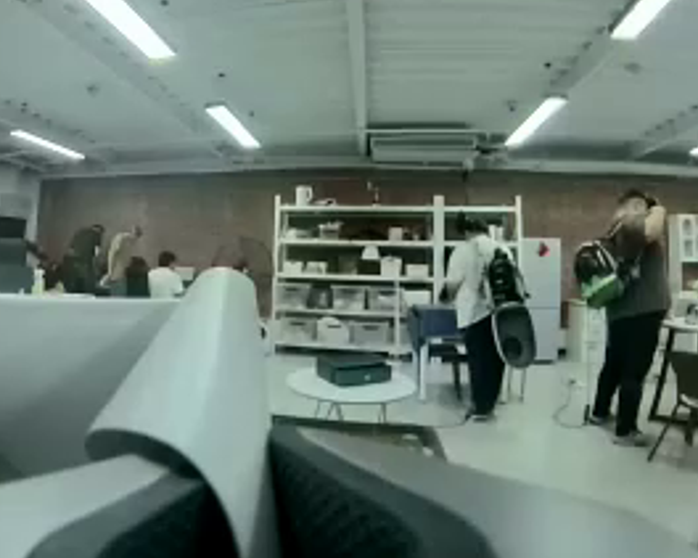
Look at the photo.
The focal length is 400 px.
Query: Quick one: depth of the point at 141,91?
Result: It's roughly 315.5 cm from the lens.
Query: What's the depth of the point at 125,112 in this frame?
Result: Around 396.9 cm.
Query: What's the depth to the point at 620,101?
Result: Its depth is about 372.0 cm.
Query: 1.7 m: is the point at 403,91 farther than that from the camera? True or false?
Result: true
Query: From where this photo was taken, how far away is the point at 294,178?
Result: The depth is 521.4 cm.
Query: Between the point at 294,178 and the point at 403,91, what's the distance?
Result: About 199.6 cm.
